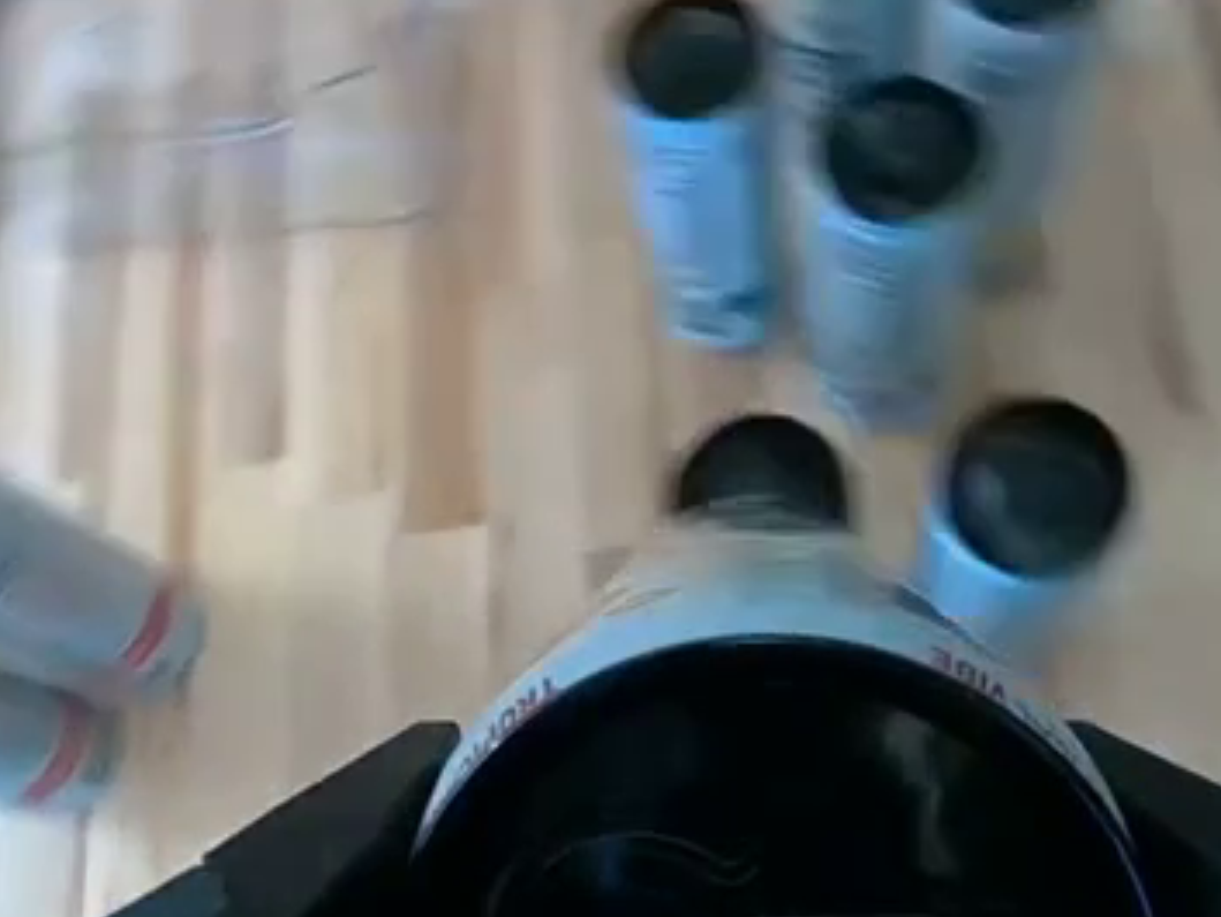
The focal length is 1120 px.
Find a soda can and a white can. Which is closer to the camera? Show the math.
Soda can: at (690, 50), depth ~ 36.8 cm
White can: at (1025, 506), depth ~ 30.8 cm
Depths: 30.8 < 36.8
Closer to the camera: white can
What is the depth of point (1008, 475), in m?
0.311
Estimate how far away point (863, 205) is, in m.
0.341
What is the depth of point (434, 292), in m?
0.533
